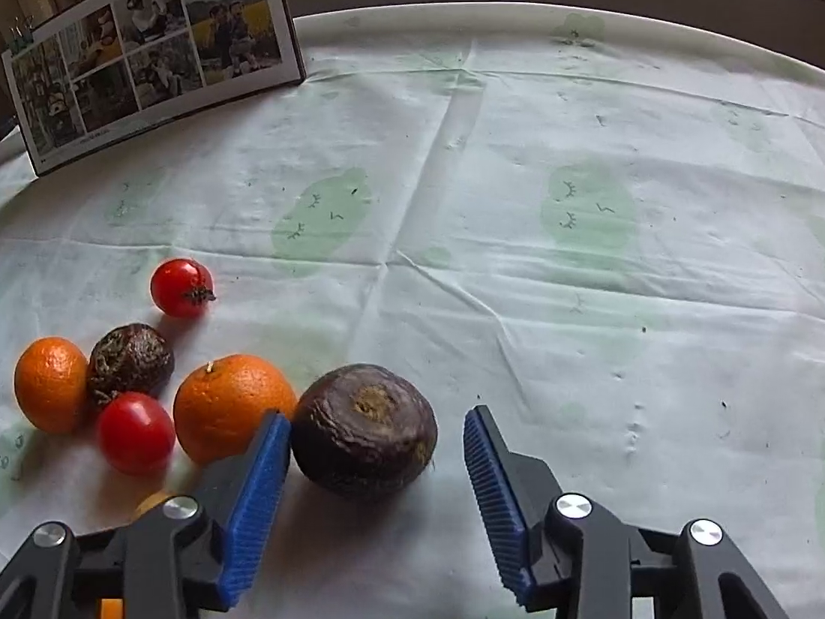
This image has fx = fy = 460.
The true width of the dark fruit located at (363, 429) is 3.9 cm.
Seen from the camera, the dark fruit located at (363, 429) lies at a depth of 11.6 cm.
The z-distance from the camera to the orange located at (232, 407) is 12.3 cm.
